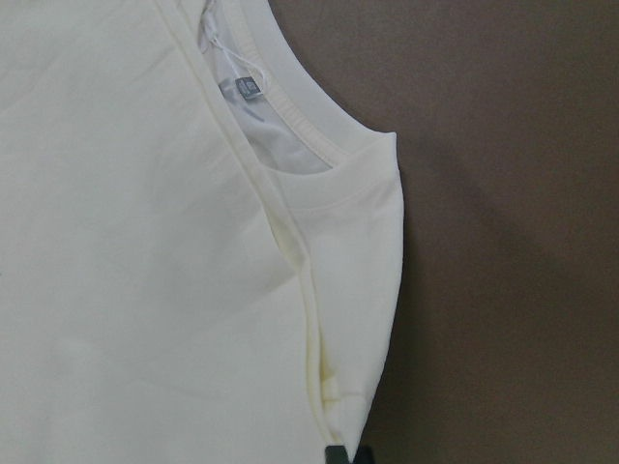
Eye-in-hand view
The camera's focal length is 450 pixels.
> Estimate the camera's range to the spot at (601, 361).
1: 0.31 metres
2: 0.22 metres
2: 0.22 metres
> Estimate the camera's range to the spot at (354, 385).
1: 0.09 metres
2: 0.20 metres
2: 0.20 metres
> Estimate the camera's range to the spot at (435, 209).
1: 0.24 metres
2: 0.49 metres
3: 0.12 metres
1: 0.24 metres
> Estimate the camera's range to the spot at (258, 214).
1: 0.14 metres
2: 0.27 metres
2: 0.27 metres
